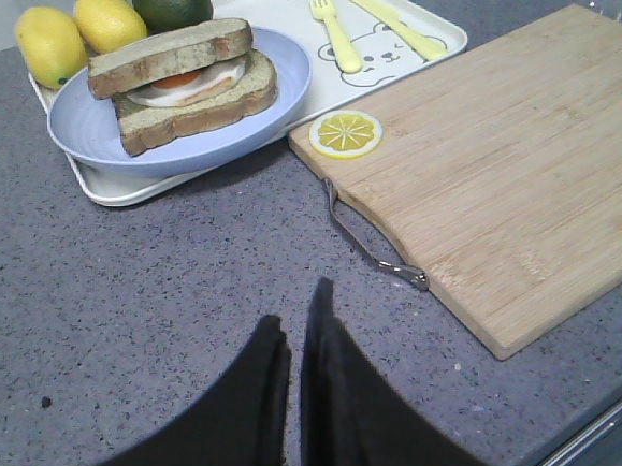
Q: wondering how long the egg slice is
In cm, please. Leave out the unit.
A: 9.2
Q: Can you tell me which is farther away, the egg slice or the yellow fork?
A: yellow fork
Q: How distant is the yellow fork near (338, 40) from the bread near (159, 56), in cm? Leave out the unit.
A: 19.6
